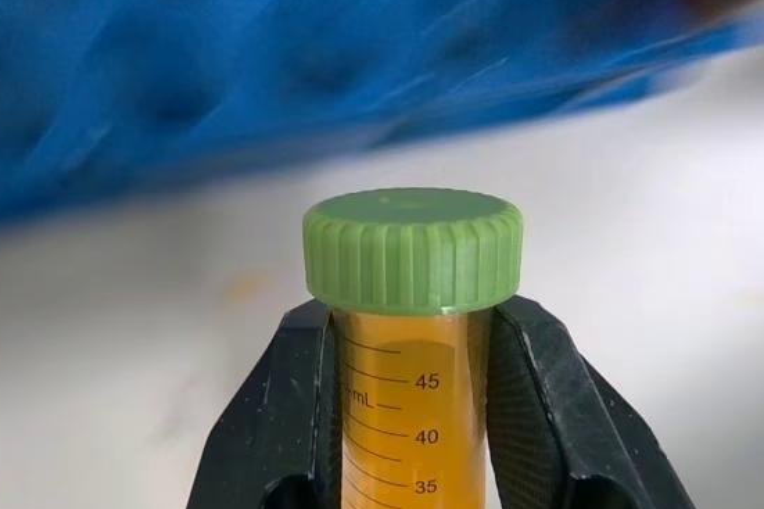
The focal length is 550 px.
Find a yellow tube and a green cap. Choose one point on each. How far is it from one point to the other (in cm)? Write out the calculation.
Yellow tube: at (413, 371), depth ≈ 7.9 cm
Green cap: at (404, 251), depth ≈ 7.0 cm
Gap in the image plane ≈ 1.7 cm
Depth gap = 7.9 − 7.0 = 0.9 cm
Distance = √(gap in the image plane² + depth gap²) = √(1.7² + 0.9²) = 1.9 cm
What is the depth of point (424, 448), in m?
0.082
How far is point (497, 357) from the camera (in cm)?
8.2
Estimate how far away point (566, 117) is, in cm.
18.8
